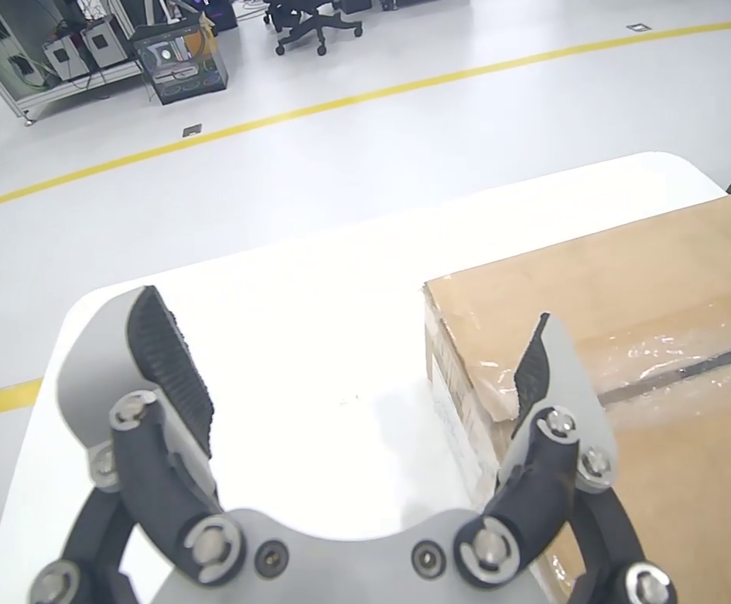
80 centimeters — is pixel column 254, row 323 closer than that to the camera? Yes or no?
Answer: yes
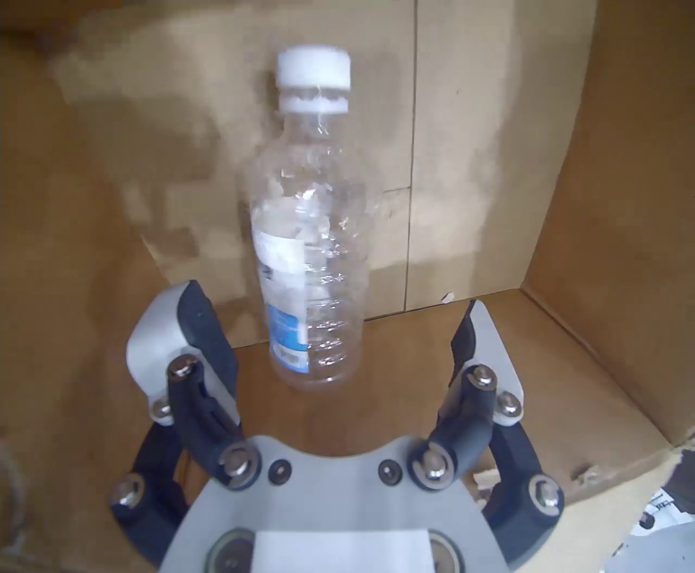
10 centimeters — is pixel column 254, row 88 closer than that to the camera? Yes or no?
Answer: no
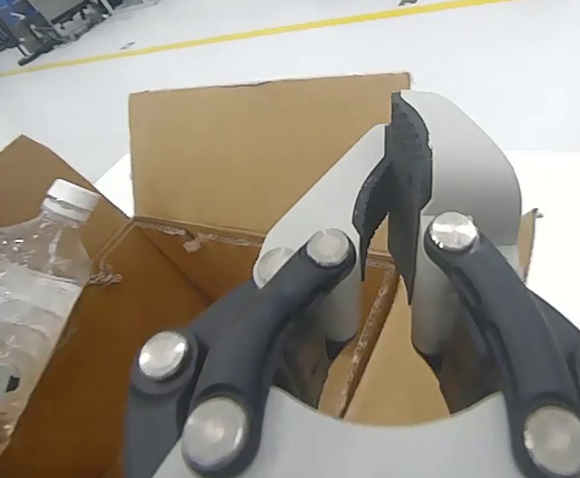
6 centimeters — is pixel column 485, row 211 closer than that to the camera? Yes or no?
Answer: no
